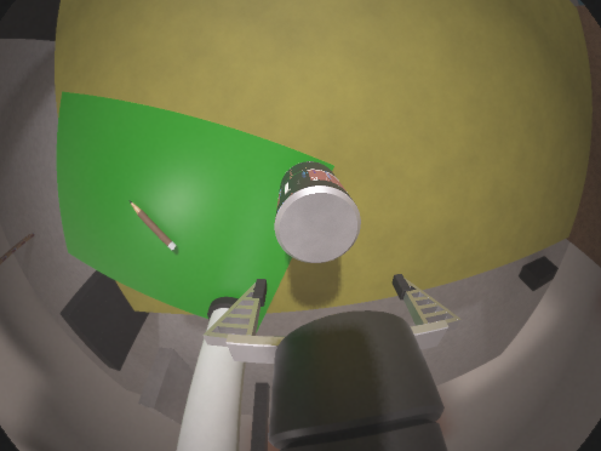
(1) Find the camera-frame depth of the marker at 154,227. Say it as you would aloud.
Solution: Two hundred eighty-eight millimetres.
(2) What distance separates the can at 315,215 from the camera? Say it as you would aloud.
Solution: One hundred seventy-nine millimetres.
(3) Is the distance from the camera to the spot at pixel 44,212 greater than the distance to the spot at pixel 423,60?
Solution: Yes.
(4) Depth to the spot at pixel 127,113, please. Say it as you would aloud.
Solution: Two hundred sixteen millimetres.
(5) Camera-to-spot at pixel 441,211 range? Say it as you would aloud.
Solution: Three hundred six millimetres.
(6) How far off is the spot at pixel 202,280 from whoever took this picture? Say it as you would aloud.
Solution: Three hundred forty-seven millimetres.
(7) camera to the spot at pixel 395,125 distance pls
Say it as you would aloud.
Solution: Two hundred forty-eight millimetres.
